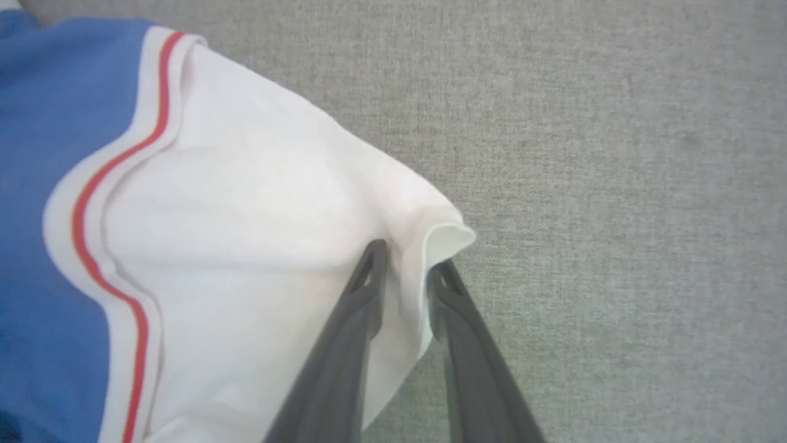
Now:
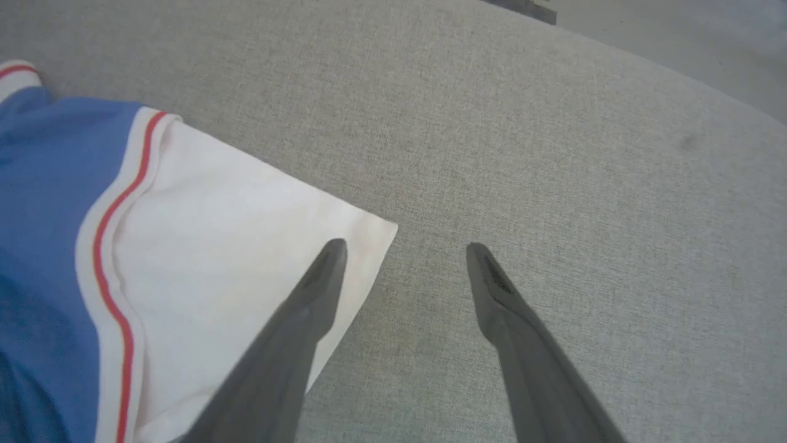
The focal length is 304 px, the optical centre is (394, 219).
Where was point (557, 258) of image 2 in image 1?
[525, 44]
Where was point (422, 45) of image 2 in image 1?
out of view
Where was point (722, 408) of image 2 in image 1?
out of view
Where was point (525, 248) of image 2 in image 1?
[470, 41]
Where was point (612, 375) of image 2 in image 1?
[647, 201]
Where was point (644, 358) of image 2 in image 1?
[696, 168]
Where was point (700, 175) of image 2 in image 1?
out of view
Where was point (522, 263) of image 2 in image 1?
[469, 63]
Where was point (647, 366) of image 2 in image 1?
[704, 180]
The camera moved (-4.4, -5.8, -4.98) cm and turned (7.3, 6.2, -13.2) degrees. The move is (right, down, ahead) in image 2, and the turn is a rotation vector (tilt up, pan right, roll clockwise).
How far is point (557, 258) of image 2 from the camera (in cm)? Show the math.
Match in image 1: (525, 44)
Lens distortion: small
Corrected for the turn = (525, 44) rotated by (-7.3, -6.2, 13.2) degrees = (510, 125)
Parallax in y = 125 - 258 = -133 px
Pixels from centre = 125 - 219 = -94 px
Depth = (focal length × move down - pixels from centre × move ahead) / parallax = (304 × (-5.8) - (-94) × (-4.98)) / (-133) = (-1763.2 - 468.12) / (-133) = -2231.32 / (-133) = 16.8 cm
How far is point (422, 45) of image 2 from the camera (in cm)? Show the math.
Match in image 1: out of view, so can't triangulate
Estimated depth ≈ 18.4 cm
